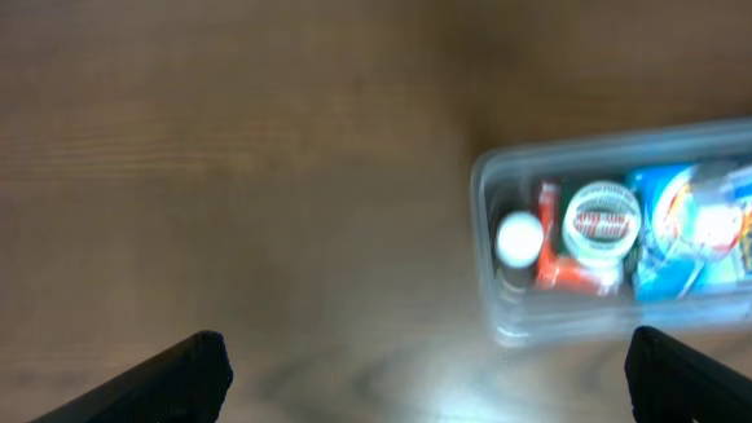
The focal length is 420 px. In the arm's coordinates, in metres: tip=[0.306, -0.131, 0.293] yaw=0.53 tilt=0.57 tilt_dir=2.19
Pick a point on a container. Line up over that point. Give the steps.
Container: at (533, 316)
Spot straight below the gripper: (435, 275)
Offset right in the image ≈ 0.090 m
Offset up in the image ≈ -0.035 m
Image right, in the arm's axes = (cos(yaw), sin(yaw)) = (cos(0.53), sin(0.53)) = (0.863, 0.506)
Image up, in the arm's axes = (-sin(yaw), cos(yaw)) = (-0.506, 0.863)
Move = offset right × image right + offset up × image up = 0.090 × (0.863, 0.506) + (-0.035) × (-0.506, 0.863) = (0.095, 0.015) m
Goal = tip + move = (0.306, -0.131) + (0.095, 0.015) = (0.401, -0.116) m
Length of the move = √(0.095² + 0.015²) = 0.096 m
Lined up before moving (within 0.02 m)? 0.096 ≥ 0.02, so no
